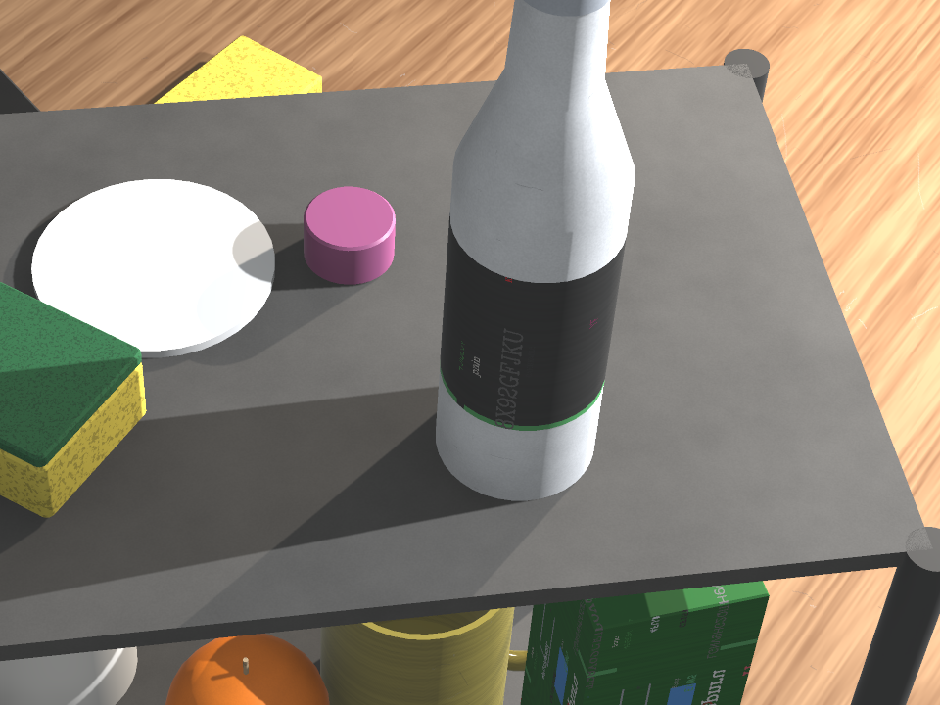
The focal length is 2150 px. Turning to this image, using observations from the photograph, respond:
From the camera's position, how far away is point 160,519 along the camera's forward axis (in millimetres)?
775

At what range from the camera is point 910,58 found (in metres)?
1.449

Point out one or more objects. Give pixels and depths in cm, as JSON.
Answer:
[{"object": "coaster", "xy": [157, 264], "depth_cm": 85.4}]

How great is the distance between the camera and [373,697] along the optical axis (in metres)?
1.004

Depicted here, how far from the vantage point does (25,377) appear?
770 mm

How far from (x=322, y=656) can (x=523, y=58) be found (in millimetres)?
450

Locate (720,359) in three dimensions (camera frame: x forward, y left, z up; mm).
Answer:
(842, -98, -3)

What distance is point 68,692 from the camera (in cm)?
103.3

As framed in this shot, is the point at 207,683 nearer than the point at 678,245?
No

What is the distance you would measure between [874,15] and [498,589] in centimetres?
82.8

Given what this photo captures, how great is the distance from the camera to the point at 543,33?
2.126ft

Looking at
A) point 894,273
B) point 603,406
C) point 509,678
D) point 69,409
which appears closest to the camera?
point 69,409

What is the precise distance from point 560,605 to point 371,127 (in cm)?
21.9

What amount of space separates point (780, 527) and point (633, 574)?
0.060 meters

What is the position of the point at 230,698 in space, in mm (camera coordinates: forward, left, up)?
(988, 110, -159)

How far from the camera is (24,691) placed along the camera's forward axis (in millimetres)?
1032

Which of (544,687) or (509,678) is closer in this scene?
(544,687)

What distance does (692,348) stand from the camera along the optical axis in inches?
33.28
